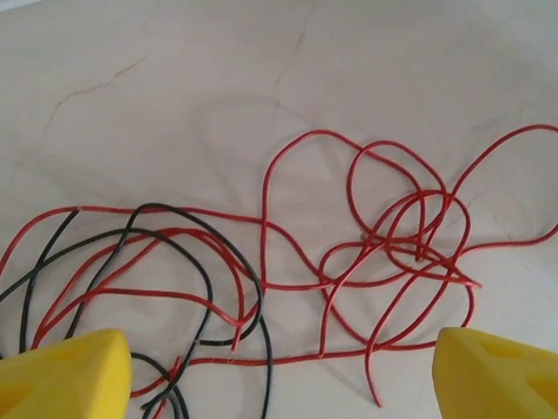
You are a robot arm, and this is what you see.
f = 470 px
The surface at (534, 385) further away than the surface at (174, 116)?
No

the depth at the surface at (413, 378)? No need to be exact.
30 cm

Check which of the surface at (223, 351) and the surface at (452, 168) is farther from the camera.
The surface at (452, 168)

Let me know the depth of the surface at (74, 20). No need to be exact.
35 cm

